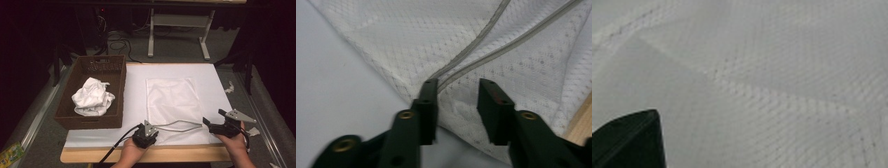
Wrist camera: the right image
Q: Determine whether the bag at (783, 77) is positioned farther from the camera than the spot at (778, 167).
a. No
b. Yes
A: b. Yes
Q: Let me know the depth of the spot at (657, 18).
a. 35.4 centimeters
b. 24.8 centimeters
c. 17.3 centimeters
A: a. 35.4 centimeters
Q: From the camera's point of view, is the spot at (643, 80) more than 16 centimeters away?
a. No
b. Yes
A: b. Yes
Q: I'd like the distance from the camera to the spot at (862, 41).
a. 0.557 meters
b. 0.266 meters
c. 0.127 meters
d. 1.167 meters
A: b. 0.266 meters
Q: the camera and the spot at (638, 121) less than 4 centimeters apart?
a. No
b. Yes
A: a. No
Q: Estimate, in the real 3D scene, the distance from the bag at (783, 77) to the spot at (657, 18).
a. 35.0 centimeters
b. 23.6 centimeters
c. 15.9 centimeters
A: c. 15.9 centimeters
